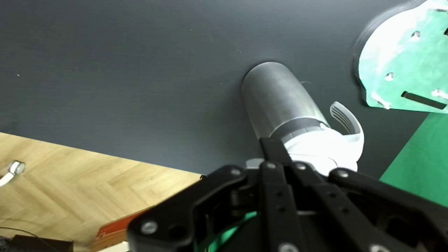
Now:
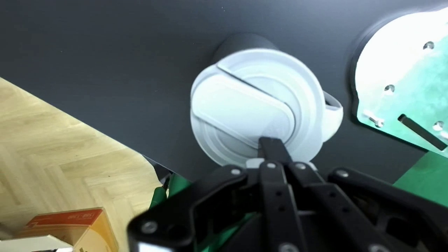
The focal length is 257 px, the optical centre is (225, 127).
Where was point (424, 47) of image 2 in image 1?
[412, 36]
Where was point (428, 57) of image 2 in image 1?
[416, 43]
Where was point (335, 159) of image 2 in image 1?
hidden
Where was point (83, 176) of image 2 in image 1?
[129, 185]
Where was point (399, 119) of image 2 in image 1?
[402, 95]
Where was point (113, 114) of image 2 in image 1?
[170, 151]
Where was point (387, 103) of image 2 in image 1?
[390, 86]
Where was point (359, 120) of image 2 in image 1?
[370, 105]
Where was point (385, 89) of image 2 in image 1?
[386, 76]
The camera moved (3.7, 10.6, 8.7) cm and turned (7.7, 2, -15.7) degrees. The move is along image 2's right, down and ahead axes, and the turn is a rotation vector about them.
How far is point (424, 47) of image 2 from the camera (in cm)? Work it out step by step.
Match in image 1: (412, 36)
Lens distortion: small
Without the rotation = (412, 36) rotated by (-7.7, -2, 15.7) degrees = (407, 124)
Shift in y = 124 - 47 = 77 px
Pixels from centre = 124 - 127 = -3 px
Depth = (focal length × move down - pixels from centre × move ahead) / shift = (257 × 10.6 - (-3) × 8.7) / 77 = (2724.2 - (-26.1)) / 77 = 2750.3 / 77 = 35.7 cm
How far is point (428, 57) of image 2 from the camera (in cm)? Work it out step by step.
Match in image 1: (416, 43)
Lens distortion: small
Without the rotation = (416, 43) rotated by (-7.7, -2, 15.7) degrees = (409, 131)
Shift in y = 131 - 57 = 74 px
Pixels from centre = 131 - 127 = 4 px
Depth = (focal length × move down - pixels from centre × move ahead) / shift = (257 × 10.6 - 4 × 8.7) / 74 = (2724.2 - 34.8) / 74 = 2689.4 / 74 = 36.3 cm
